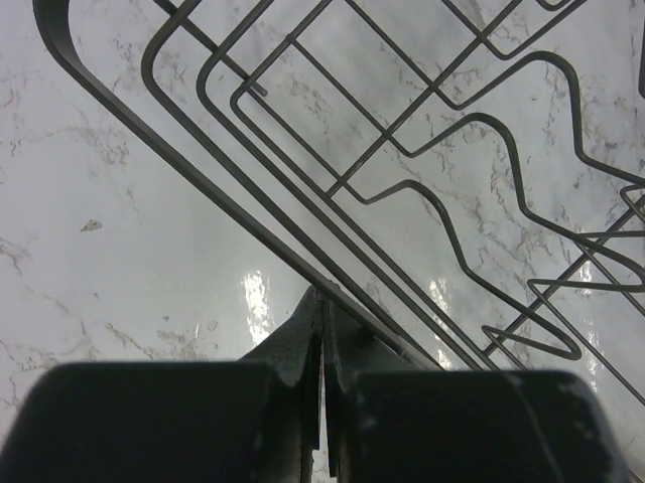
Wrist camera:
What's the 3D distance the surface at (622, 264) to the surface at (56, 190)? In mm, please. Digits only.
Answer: 307
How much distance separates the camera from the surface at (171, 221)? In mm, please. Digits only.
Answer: 209
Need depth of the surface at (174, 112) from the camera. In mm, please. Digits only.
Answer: 203
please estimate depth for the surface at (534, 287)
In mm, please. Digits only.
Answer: 215
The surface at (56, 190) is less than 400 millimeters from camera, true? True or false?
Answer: True
